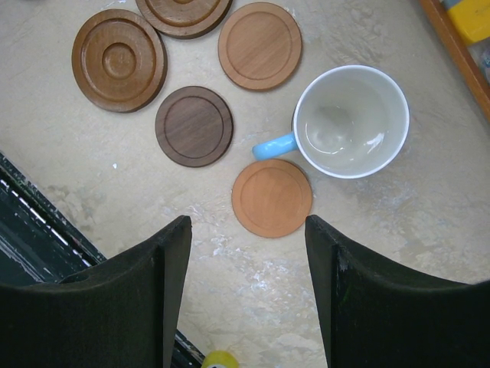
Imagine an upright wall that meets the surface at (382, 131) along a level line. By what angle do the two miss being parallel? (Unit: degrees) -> 8°
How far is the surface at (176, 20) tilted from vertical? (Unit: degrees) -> 87°
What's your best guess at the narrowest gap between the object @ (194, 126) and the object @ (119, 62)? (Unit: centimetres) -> 1cm
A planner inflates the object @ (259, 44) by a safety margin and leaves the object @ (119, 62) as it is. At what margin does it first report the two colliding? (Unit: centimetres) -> 6cm
